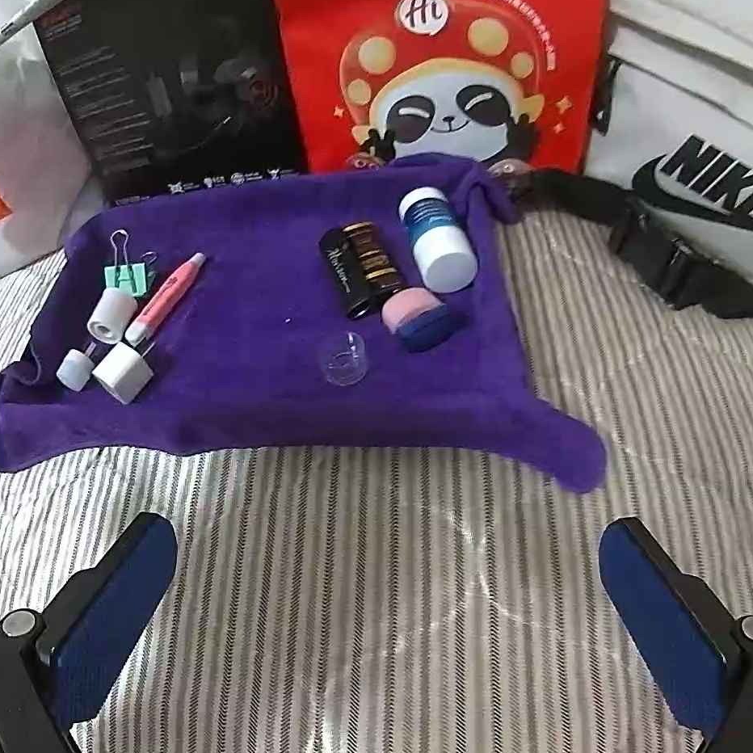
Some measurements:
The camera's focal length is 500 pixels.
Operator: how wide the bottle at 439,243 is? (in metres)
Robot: 0.035 metres
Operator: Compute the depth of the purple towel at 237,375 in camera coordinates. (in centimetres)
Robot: 29.8 centimetres
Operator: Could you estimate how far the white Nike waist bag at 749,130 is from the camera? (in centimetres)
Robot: 23.8 centimetres
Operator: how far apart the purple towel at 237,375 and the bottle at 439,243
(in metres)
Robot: 0.149 metres
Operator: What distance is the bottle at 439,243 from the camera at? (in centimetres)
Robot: 29.8 centimetres
